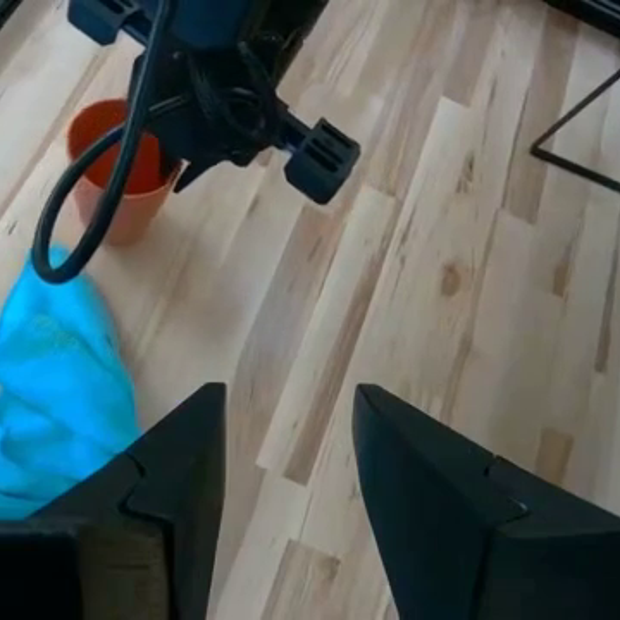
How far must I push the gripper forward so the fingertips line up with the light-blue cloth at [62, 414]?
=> 23 cm from the fingertips.
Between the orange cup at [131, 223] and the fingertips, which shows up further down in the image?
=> In the image, the fingertips appear further down.
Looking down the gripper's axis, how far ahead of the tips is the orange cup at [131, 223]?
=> The orange cup at [131, 223] is 32 cm ahead.
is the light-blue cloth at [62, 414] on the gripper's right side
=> no
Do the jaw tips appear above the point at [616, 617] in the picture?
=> Yes.
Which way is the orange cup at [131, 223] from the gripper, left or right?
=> Looks like left.
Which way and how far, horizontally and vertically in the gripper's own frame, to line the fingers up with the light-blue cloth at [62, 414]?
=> Shift 13 cm left and 13 cm down.
